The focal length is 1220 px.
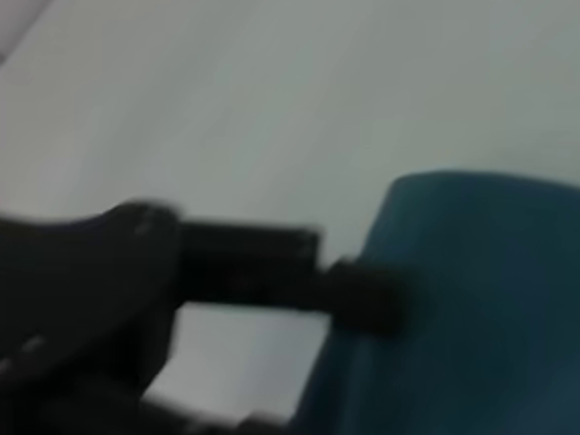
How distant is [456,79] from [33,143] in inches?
12.57

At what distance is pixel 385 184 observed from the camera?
1.400 ft

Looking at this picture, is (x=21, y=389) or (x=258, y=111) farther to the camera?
(x=258, y=111)

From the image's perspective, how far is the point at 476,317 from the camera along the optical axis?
33.6 cm

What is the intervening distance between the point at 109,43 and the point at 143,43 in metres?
0.041

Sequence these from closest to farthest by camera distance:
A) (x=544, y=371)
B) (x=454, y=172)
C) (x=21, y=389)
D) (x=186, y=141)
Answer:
(x=21, y=389)
(x=544, y=371)
(x=454, y=172)
(x=186, y=141)

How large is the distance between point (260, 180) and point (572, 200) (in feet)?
0.579

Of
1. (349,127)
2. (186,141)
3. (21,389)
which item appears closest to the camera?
(21,389)

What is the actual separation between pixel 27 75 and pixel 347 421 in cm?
47.2

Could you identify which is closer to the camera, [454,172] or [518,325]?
[518,325]

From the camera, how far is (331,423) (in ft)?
1.151

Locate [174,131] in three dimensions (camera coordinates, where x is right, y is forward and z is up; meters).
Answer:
(-0.054, 0.569, 0.040)

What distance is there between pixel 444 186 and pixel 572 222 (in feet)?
0.185

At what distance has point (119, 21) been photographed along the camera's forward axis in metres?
0.706

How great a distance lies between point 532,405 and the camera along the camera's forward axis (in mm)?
305

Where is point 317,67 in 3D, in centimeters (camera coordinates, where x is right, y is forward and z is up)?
(1.1, 51.1, 6.3)

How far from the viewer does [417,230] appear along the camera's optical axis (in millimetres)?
377

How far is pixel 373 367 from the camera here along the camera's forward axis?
1.153 ft

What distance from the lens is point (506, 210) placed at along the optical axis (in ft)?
1.158

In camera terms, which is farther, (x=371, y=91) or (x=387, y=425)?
(x=371, y=91)

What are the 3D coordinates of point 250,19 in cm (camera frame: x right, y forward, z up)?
(-1.9, 58.5, 9.5)

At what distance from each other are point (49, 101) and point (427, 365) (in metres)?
0.420

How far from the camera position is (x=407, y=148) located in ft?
1.412
